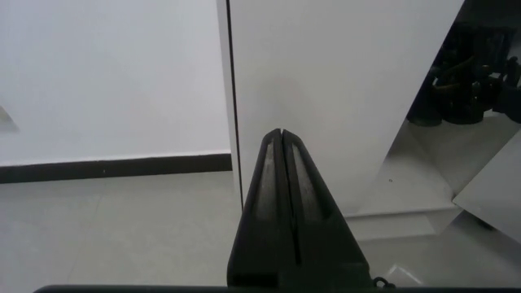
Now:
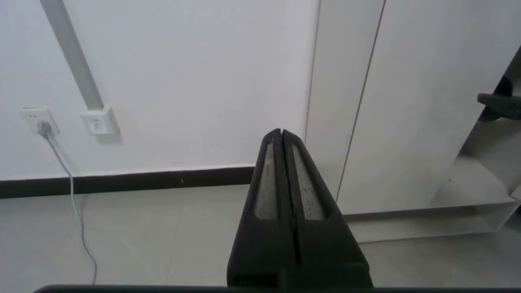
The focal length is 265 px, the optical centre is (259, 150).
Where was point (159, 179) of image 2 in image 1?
[71, 168]
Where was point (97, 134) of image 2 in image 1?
out of view
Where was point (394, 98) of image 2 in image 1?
[277, 93]
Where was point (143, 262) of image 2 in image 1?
[40, 264]
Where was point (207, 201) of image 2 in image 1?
[127, 193]
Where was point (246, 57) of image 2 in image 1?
[136, 25]
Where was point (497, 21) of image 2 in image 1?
out of view
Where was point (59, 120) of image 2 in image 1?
out of view
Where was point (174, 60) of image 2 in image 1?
[43, 30]
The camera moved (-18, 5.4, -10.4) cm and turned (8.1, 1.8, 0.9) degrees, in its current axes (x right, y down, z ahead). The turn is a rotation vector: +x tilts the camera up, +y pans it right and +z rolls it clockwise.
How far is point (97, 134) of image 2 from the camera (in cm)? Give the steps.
Same point in image 1: out of view, so can't triangulate
Depth by eye ~ 56.3 cm
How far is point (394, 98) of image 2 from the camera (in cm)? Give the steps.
Same point in image 1: (277, 93)
Lens distortion: small
Corrected for the turn = (277, 93) rotated by (-8.1, -1.8, -0.9) degrees = (268, 131)
Shift in x = 268 - 394 = -126 px
Pixels from centre = 268 - 259 = 9 px
Depth = (focal length * move right - pixels from centre * move ahead) / shift = (265 * (-18) - 9 * (-10.4)) / (-126) = (-4770 - (-93.6)) / (-126) = -4676.4 / (-126) = 37.1 cm
